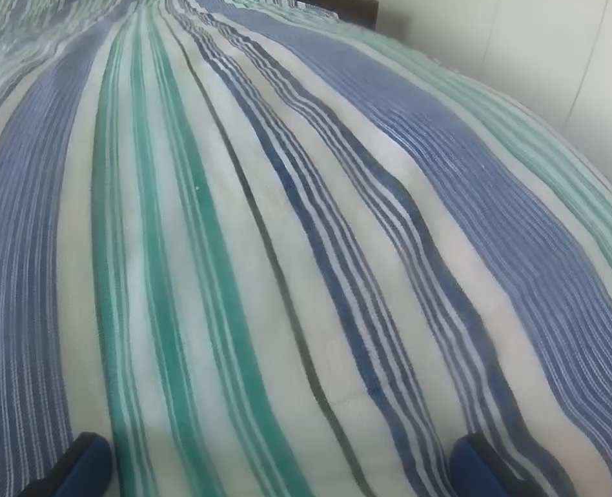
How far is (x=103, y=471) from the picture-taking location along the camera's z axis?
74 mm

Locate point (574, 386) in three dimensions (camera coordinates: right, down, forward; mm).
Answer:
(88, 39, 101)

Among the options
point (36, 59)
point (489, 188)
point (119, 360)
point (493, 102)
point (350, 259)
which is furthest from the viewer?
point (36, 59)

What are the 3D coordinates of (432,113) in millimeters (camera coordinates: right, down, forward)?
(71, -79, 211)

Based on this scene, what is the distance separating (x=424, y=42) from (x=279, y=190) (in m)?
1.481

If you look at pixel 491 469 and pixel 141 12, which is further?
pixel 141 12

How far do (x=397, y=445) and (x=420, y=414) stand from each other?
11mm

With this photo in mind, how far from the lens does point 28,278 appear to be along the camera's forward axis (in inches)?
4.47

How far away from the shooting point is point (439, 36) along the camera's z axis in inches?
48.49

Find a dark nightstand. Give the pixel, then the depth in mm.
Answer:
(339, 6), 1190 mm

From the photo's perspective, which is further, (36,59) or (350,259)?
(36,59)

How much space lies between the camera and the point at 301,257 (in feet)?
0.424

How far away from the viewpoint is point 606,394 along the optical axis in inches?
3.90

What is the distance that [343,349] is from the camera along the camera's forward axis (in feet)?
0.350

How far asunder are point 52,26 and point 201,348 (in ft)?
3.397

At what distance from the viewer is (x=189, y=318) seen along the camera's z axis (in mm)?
110

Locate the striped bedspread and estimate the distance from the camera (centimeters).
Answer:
(274, 201), 14.7 centimeters

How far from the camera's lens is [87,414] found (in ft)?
0.280
